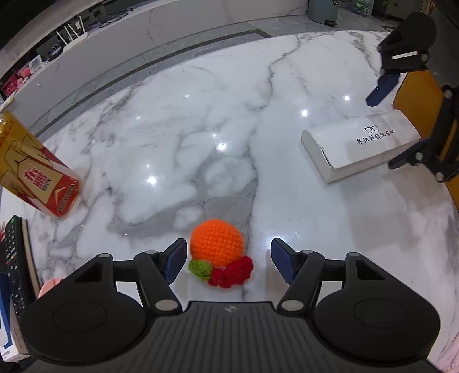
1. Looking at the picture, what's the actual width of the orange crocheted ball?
3.8cm.
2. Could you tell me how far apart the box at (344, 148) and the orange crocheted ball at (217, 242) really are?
14.1cm.
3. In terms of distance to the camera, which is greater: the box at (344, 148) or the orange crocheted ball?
The box.
